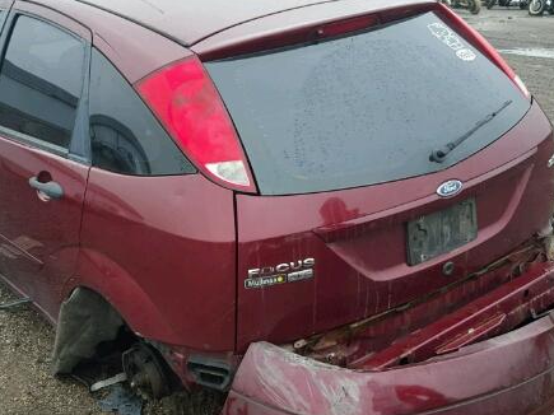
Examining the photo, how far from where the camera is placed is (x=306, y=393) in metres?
2.13

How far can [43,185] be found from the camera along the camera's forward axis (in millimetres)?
2784

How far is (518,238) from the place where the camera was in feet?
9.13

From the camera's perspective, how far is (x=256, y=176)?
2.24 metres

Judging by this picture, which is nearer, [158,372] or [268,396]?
[268,396]

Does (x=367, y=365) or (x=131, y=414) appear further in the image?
(x=131, y=414)

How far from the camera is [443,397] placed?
2.16 meters

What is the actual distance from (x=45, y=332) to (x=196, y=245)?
1.73 m

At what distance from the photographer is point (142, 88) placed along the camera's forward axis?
2.41 meters

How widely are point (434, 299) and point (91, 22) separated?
5.31ft

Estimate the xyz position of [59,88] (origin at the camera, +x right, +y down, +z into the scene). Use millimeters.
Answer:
(-849, -464, 2837)

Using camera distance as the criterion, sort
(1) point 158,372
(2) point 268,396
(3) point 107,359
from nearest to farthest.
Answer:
(2) point 268,396 → (1) point 158,372 → (3) point 107,359

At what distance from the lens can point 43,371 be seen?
3277 mm

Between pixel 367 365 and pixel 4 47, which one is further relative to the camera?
pixel 4 47

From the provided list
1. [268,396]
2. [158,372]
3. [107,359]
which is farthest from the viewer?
[107,359]

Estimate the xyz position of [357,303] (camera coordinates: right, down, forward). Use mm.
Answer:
(254, 306, 2343)

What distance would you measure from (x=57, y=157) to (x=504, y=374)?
1.74m

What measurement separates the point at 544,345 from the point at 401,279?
1.66 ft

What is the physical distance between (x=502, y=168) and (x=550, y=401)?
80 centimetres

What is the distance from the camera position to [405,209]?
2.33 meters

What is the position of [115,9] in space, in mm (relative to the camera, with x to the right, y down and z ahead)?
(-617, -755, 2790)

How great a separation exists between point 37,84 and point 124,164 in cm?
79

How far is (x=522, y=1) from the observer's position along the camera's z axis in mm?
26349
